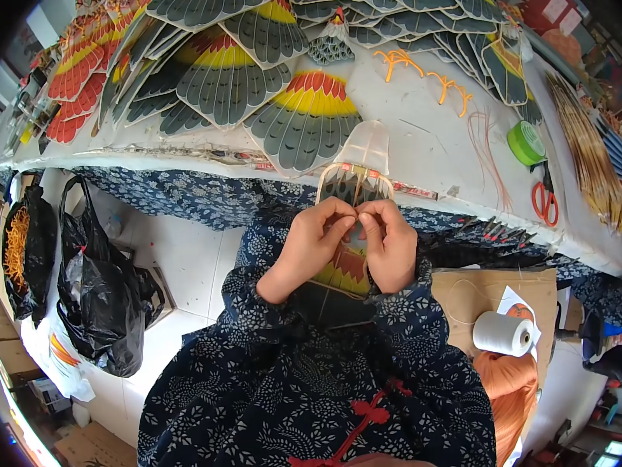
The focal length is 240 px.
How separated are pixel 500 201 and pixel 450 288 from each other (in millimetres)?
279

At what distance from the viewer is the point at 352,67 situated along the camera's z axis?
0.41 meters

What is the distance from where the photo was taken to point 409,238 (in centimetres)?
25.8

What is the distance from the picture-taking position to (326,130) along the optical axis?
35.5cm

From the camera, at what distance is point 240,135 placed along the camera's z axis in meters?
0.36

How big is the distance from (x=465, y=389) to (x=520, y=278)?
23.99 inches

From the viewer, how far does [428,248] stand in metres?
0.79

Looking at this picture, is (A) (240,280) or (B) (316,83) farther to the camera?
(B) (316,83)

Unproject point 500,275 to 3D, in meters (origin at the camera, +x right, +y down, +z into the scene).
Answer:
(0.592, 0.129, 0.575)

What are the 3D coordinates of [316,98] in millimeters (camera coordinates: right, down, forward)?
(6, -228, 361)

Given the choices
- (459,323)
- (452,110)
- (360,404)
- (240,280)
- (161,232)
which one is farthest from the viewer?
(161,232)

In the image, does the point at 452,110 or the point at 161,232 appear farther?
the point at 161,232

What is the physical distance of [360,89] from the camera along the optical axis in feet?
1.31

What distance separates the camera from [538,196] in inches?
14.62

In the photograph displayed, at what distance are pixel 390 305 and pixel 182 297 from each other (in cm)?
118.3

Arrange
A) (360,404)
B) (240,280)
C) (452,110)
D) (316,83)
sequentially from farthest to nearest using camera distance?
(452,110)
(316,83)
(240,280)
(360,404)

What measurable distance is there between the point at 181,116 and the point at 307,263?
1.169 feet

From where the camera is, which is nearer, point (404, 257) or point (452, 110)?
point (404, 257)

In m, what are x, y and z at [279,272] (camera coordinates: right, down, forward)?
(-0.038, 0.048, 0.290)

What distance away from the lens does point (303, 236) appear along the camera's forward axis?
0.28m

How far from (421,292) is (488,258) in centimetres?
68.2

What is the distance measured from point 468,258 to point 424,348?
2.530 feet

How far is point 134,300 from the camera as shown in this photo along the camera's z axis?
0.68 meters
